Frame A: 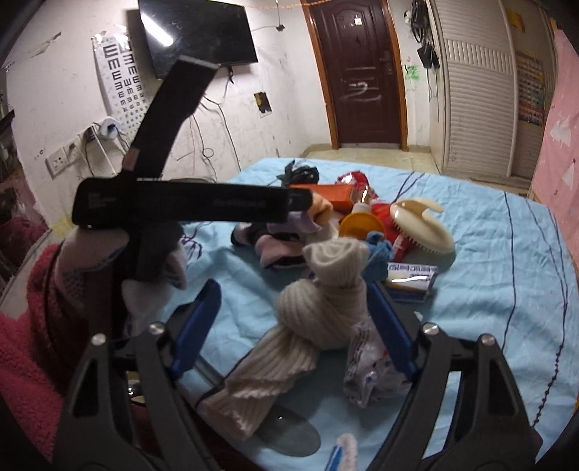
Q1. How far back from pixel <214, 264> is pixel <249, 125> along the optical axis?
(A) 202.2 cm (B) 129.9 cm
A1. B

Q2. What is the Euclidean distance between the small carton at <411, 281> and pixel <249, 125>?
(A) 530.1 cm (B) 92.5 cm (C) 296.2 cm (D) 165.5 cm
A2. D

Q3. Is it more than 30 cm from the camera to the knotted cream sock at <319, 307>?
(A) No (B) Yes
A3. A

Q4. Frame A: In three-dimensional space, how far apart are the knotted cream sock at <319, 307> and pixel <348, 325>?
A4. 2.0 cm

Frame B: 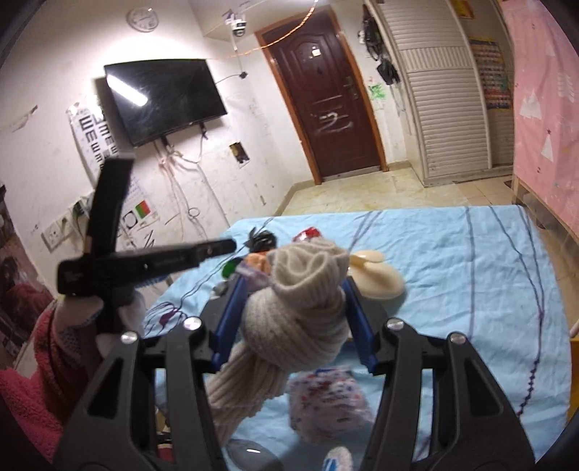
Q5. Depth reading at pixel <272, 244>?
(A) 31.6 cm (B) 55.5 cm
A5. A

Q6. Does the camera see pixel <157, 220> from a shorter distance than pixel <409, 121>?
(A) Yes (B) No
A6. A

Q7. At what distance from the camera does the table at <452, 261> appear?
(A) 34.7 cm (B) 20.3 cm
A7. B

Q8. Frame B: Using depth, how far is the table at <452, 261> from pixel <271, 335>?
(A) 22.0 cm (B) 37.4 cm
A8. A

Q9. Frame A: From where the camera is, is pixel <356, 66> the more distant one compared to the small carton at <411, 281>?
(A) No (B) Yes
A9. B

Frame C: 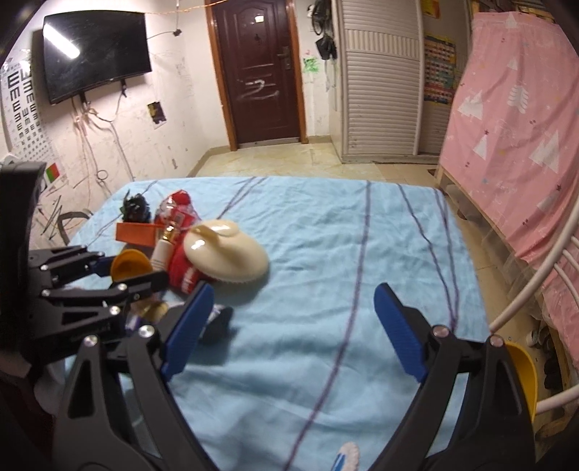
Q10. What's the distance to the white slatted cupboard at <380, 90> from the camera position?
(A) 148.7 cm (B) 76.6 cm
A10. A

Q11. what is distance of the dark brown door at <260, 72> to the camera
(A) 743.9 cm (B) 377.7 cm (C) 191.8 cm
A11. C

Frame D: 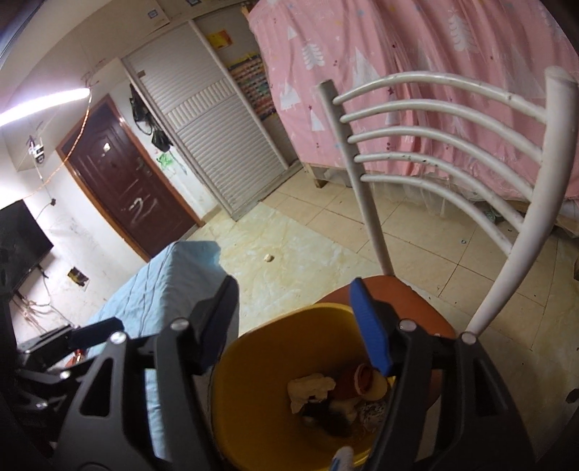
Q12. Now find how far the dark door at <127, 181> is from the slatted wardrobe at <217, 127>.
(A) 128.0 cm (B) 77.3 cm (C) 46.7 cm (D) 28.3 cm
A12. A

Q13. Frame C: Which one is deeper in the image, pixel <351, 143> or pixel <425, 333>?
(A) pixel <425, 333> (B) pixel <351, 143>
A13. B

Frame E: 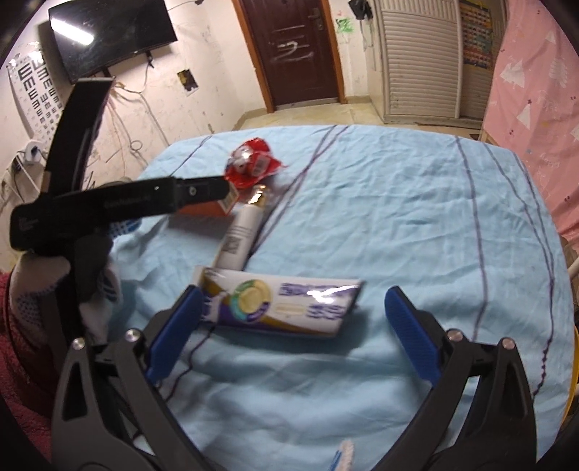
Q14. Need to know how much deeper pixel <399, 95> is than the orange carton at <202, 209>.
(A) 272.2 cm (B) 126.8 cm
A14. B

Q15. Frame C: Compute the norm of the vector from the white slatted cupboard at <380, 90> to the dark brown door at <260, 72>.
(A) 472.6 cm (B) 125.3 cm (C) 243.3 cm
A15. B

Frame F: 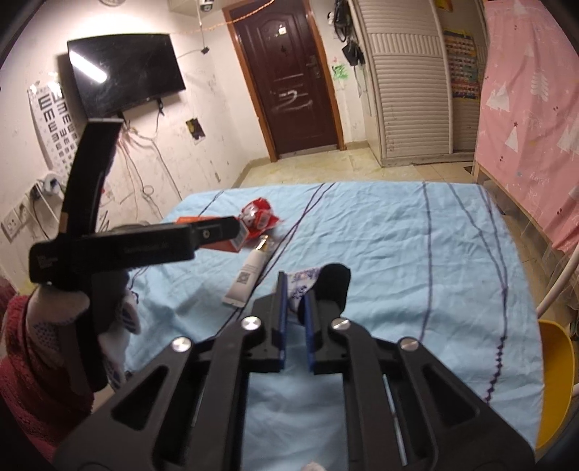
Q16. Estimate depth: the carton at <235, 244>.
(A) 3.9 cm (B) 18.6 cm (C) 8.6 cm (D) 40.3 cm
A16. B

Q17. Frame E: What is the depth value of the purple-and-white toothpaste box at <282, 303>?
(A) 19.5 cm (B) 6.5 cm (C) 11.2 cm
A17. C

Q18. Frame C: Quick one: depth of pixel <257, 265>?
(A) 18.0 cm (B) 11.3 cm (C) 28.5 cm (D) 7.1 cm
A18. A

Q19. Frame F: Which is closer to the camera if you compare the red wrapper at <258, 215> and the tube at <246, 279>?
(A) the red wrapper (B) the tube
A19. B

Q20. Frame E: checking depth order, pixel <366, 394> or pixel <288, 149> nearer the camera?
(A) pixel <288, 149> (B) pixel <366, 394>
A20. B

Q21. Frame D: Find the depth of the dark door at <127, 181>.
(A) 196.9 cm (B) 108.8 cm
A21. A

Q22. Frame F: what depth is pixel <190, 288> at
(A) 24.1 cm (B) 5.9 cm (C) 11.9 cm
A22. A

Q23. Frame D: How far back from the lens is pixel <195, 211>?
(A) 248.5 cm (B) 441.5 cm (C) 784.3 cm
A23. A

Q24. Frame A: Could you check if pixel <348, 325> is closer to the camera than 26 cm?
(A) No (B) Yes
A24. B

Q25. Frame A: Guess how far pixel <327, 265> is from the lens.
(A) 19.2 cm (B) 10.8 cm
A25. B

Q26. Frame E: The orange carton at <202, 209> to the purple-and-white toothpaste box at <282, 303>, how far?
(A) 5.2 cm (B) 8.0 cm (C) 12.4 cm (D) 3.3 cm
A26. C

